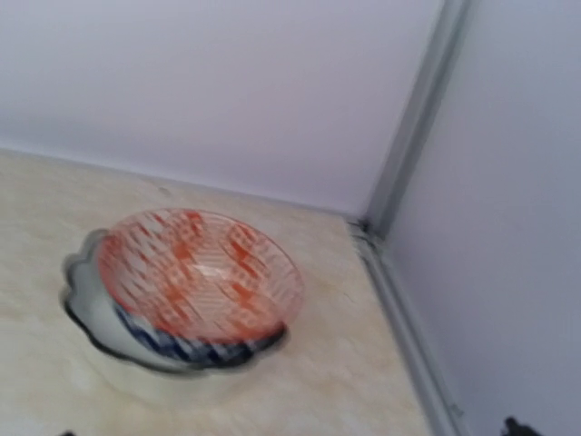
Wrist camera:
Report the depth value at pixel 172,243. 0.299 m
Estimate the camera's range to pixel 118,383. 0.252 m
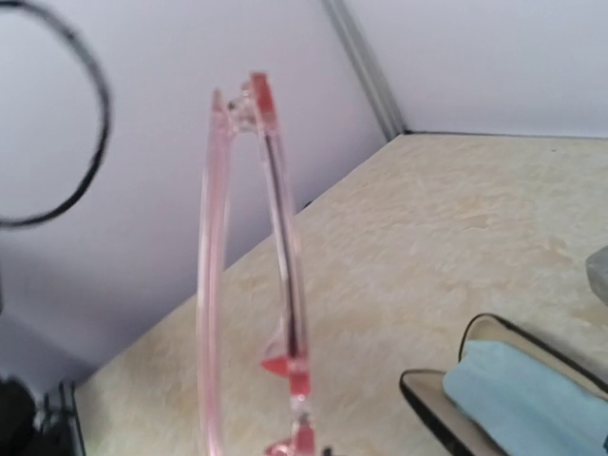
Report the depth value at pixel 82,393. 0.646 m
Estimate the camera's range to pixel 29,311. 0.659 m
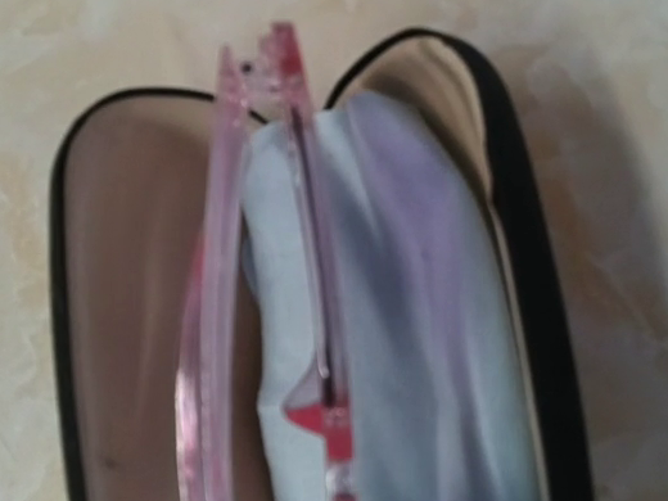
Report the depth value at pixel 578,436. 0.103 m
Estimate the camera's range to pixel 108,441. 0.120 m
